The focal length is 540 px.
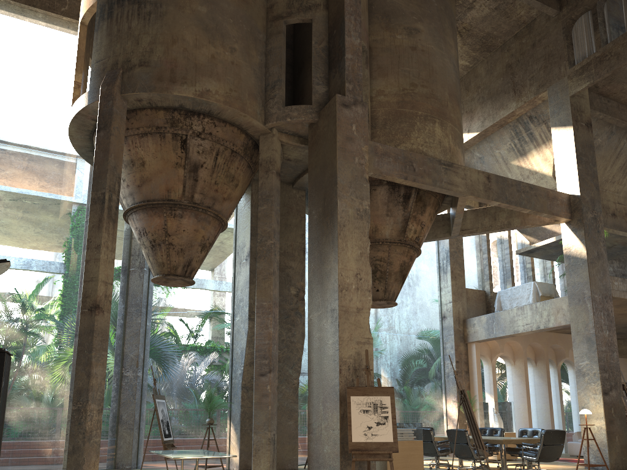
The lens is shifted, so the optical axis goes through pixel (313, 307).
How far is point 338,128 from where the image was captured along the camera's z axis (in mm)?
9005

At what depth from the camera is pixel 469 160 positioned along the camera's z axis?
17007 millimetres

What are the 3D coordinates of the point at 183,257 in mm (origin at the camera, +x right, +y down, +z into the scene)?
(-2417, -937, 9997)

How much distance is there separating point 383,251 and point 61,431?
1313 inches

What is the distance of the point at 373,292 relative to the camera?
39.6 ft

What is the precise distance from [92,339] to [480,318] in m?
11.2

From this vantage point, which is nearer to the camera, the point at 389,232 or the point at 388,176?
the point at 388,176

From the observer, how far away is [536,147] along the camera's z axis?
15.2 m

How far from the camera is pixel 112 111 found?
8737 millimetres

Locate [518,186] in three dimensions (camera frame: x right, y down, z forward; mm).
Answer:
(4599, -2713, 12084)

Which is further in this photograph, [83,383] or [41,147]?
[41,147]

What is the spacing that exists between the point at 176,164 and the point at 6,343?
111 feet

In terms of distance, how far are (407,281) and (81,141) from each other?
5243cm

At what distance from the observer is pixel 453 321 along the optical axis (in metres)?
16.2

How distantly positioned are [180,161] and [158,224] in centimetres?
119

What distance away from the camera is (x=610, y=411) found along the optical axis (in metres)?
11.7

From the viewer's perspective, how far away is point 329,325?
859 centimetres

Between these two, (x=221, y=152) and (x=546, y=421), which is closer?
(x=221, y=152)

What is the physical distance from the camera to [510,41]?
15069 mm

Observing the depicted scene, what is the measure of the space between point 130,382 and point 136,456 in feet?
5.33

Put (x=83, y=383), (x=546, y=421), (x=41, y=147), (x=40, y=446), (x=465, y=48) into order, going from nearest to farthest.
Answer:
(x=83, y=383)
(x=465, y=48)
(x=546, y=421)
(x=40, y=446)
(x=41, y=147)

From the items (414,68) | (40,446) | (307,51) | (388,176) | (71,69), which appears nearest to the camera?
(388,176)

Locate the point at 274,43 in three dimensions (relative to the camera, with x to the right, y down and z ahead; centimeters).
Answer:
(-74, -496, 1011)
